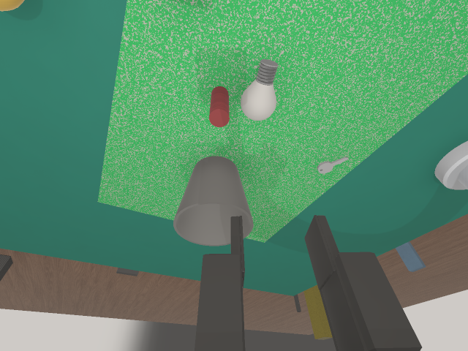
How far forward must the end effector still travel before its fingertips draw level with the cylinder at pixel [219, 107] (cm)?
12.0 cm

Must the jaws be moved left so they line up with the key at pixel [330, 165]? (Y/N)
N

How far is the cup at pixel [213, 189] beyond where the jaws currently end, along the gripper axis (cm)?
9.8 cm

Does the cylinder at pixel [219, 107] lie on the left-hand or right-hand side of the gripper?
Left

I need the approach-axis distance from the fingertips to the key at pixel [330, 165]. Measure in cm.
16.5 cm

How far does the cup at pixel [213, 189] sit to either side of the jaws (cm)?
Left 4.2 cm

